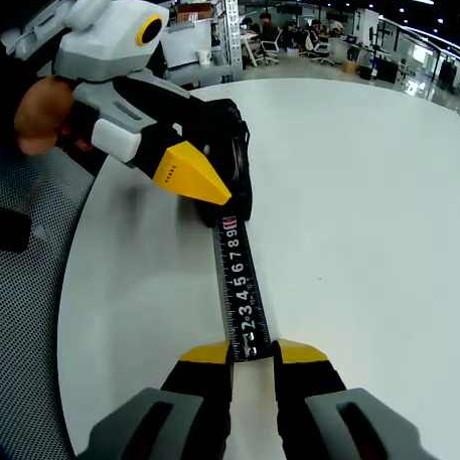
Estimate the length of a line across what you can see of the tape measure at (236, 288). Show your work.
Real size ≈ 2.3 cm
Edges: (220, 292), (256, 284)
Apparent size = √((256 − 220)² + (292 − 284)²) = 37 px
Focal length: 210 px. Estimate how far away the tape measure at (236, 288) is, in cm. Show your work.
Depth = focal length × real size / apparent size = 210 × 2.3 / 37 = 13.1 cm
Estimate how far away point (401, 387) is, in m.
0.10
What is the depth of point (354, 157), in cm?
22.2
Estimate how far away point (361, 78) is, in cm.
262.9
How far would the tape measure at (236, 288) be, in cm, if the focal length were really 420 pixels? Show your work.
Depth = focal length × real size / apparent size = 420 × 2.3 / 37 = 26.1 cm
